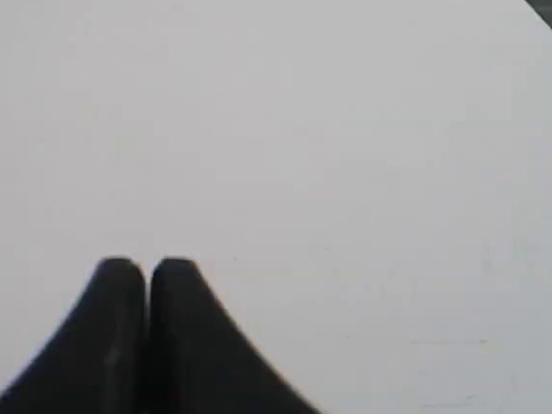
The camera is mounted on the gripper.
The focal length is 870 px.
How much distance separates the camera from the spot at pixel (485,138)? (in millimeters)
about 534 millimeters
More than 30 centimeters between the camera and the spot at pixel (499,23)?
yes
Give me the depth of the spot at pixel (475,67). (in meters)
about 0.609 meters
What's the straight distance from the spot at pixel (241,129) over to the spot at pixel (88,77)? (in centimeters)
about 10.3 centimeters
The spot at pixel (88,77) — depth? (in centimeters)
about 52.1 centimeters
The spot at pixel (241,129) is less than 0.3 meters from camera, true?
no
